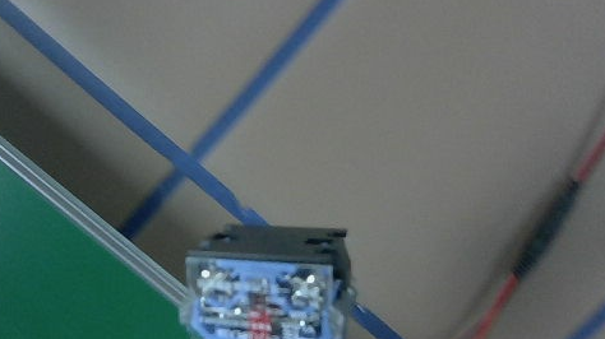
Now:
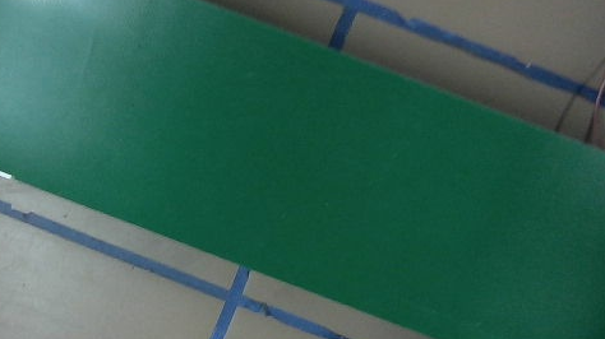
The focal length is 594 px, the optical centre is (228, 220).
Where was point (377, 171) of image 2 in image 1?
out of view
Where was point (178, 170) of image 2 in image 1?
out of view
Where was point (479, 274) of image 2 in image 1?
out of view
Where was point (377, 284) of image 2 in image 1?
out of view
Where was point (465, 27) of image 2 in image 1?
hidden
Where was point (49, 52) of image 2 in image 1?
out of view
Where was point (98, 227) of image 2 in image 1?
out of view
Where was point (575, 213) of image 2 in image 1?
out of view
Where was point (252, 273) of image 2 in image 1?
out of view
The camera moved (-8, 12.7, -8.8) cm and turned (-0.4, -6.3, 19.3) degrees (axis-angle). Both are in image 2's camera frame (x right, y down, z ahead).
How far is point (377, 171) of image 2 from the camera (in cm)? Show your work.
In image 1: out of view, so can't triangulate
Depth ~ 37.4 cm
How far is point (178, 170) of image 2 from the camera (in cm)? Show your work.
In image 1: out of view, so can't triangulate
Depth ~ 38.4 cm
